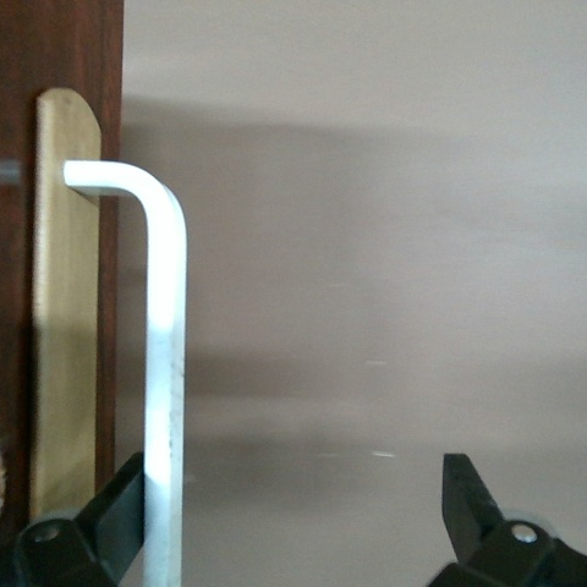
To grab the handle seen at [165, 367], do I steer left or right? Left.
